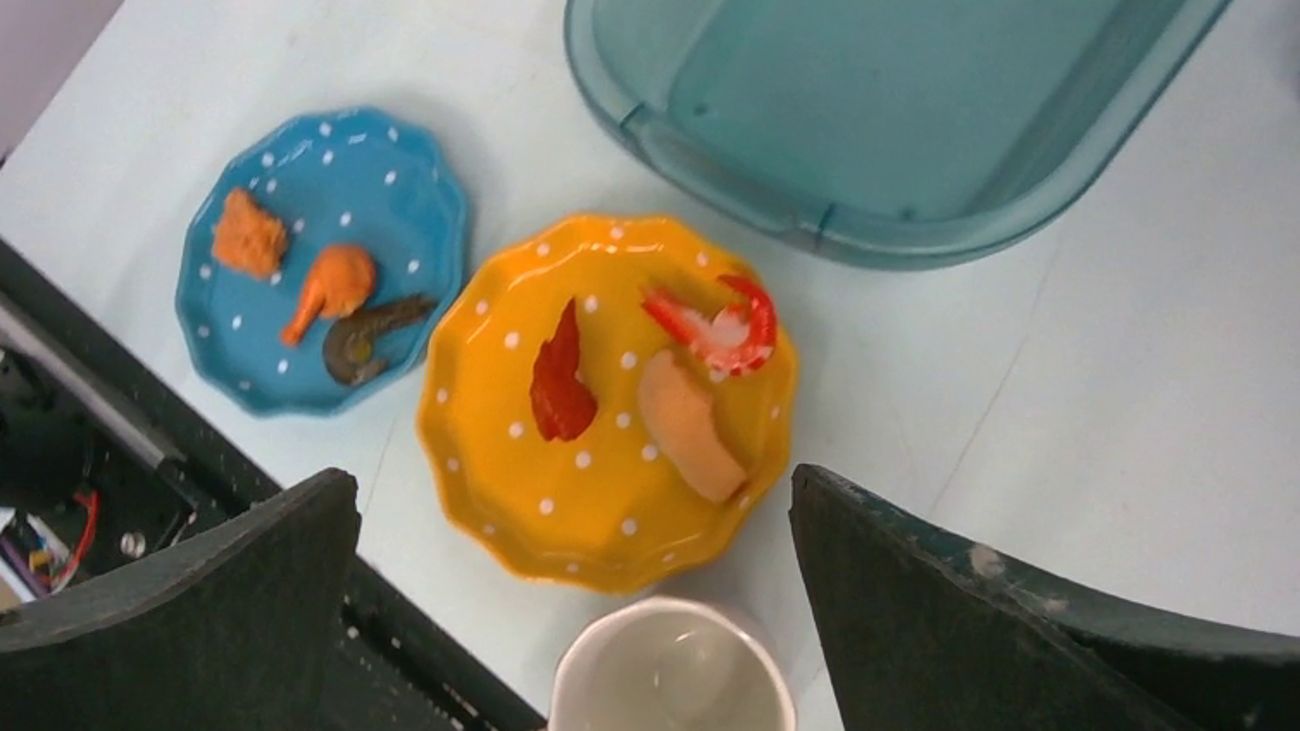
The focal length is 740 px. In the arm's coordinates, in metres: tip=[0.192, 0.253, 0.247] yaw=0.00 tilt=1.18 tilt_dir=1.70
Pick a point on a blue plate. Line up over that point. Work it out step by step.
Blue plate: pixel (347, 176)
Spot straight below the gripper: (707, 553)
Gap right in the picture ≈ -0.212 m
Gap up in the picture ≈ 0.235 m
Picture right, in the arm's axes = (cos(yaw), sin(yaw)) = (cos(0.00), sin(0.00)) = (1.000, 0.000)
Picture up, in the arm's axes = (-sin(yaw), cos(yaw)) = (0.000, 1.000)
Move = gap right × picture right + gap up × picture up = -0.212 × (1.000, 0.000) + 0.235 × (0.000, 1.000) = (-0.212, 0.235) m
Target = tip + move = (0.192, 0.253) + (-0.212, 0.235) = (-0.020, 0.488) m
Length of the move = √((-0.212)² + 0.235²) = 0.316 m
Lined up to begin with (within 0.02 m)? 0.316 ≥ 0.02, so no
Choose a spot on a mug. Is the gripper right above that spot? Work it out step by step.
Mug: pixel (673, 716)
Spot straight below the gripper: (707, 553)
Gap right in the picture ≈ -0.020 m
Gap up in the picture ≈ -0.072 m
Picture right, in the arm's axes = (cos(yaw), sin(yaw)) = (cos(0.00), sin(0.00)) = (1.000, 0.000)
Picture up, in the arm's axes = (-sin(yaw), cos(yaw)) = (0.000, 1.000)
Move = gap right × picture right + gap up × picture up = -0.020 × (1.000, 0.000) + (-0.072) × (0.000, 1.000) = (-0.020, -0.072) m
Target = tip + move = (0.192, 0.253) + (-0.020, -0.072) = (0.172, 0.181) m
Length of the move = √((-0.020)² + (-0.072)²) = 0.075 m
Lined up (within 0.02 m)? 0.075 ≥ 0.02, so no
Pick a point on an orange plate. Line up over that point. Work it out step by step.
Orange plate: pixel (581, 509)
Spot straight below the gripper: (707, 553)
Gap right in the picture ≈ -0.063 m
Gap up in the picture ≈ 0.024 m
Picture right, in the arm's axes = (cos(yaw), sin(yaw)) = (cos(0.00), sin(0.00)) = (1.000, 0.000)
Picture up, in the arm's axes = (-sin(yaw), cos(yaw)) = (0.000, 1.000)
Move = gap right × picture right + gap up × picture up = -0.063 × (1.000, 0.000) + 0.024 × (0.000, 1.000) = (-0.063, 0.024) m
Target = tip + move = (0.192, 0.253) + (-0.063, 0.024) = (0.129, 0.277) m
Length of the move = √((-0.063)² + 0.024²) = 0.067 m
Lined up to begin with (within 0.02 m)? 0.067 ≥ 0.02, so no
